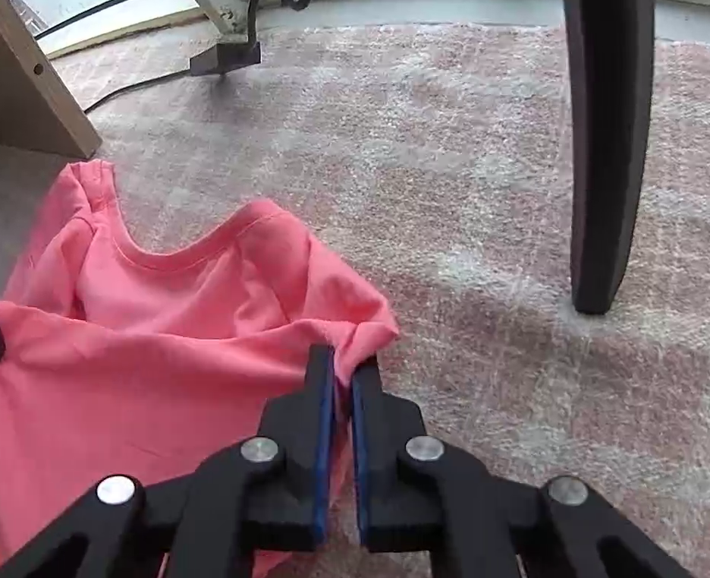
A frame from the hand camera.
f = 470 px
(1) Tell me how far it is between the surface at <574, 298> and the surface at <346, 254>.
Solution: 78mm.
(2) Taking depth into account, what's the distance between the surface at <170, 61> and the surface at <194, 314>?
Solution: 226mm.
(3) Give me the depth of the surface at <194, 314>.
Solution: 160mm.
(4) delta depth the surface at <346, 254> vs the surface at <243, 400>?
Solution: 32mm.
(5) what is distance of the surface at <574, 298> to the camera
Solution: 122mm.
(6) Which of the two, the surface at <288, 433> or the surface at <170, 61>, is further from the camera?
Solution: The surface at <170, 61>.
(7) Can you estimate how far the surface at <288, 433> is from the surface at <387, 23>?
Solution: 200mm.
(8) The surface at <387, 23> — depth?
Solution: 206mm.
